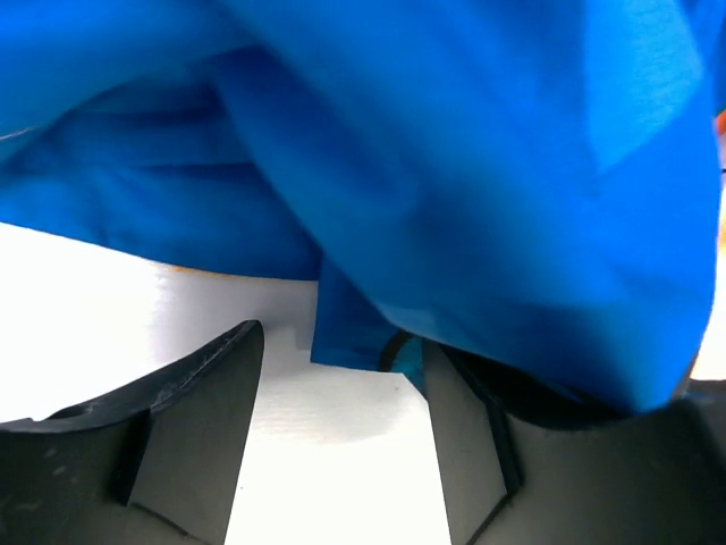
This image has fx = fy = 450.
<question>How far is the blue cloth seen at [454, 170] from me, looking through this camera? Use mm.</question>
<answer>Around 73mm</answer>
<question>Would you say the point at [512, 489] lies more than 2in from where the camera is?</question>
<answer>Yes</answer>
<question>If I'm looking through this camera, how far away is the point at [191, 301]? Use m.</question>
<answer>Around 0.138m</answer>
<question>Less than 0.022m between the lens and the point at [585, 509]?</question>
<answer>No</answer>
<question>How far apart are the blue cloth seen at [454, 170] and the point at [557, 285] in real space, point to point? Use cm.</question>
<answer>Around 2.5cm</answer>
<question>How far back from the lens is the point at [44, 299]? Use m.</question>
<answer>Around 0.126m</answer>
